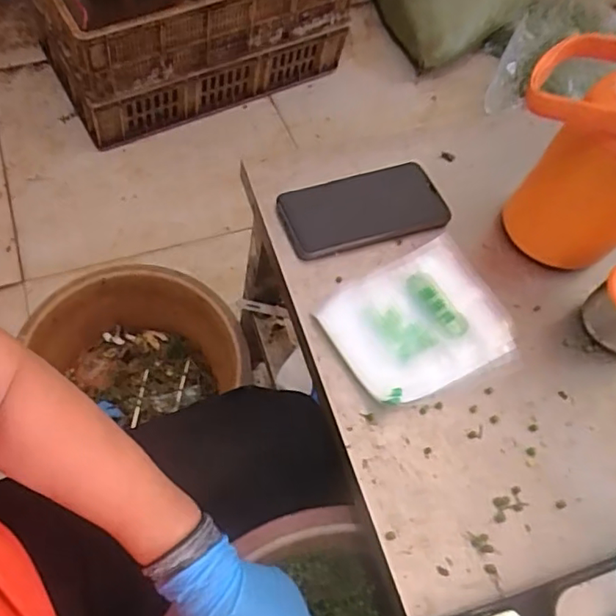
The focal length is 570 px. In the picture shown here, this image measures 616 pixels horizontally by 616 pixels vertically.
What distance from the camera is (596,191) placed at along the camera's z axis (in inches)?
20.13

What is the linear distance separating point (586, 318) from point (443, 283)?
12.3 cm

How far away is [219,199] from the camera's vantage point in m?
1.142

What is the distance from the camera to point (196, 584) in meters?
0.355

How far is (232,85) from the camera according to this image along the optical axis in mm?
1279

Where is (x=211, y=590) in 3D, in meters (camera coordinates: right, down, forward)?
(-0.063, 0.181, 0.357)

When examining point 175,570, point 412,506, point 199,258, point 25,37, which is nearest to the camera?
point 175,570

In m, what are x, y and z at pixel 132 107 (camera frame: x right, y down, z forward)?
(-0.375, -0.424, 1.154)

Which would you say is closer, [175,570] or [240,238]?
[175,570]

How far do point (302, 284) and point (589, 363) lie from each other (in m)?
0.249

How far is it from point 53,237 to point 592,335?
0.935 m

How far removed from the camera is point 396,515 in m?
0.432

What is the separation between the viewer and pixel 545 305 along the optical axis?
0.560 m

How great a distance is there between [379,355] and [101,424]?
23.1 centimetres

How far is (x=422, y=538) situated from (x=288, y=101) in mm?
1208

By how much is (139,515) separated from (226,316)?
52.6 centimetres

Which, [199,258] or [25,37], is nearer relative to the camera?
[199,258]

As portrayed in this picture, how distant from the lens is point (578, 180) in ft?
1.686

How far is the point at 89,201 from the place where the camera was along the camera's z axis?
112.4 centimetres

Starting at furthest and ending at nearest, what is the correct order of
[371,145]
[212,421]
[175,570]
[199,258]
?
[199,258] > [371,145] > [212,421] > [175,570]

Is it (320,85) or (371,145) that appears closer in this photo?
(371,145)

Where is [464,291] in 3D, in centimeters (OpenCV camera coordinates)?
(13.1, -1.4, 54.0)

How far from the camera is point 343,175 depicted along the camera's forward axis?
0.587m
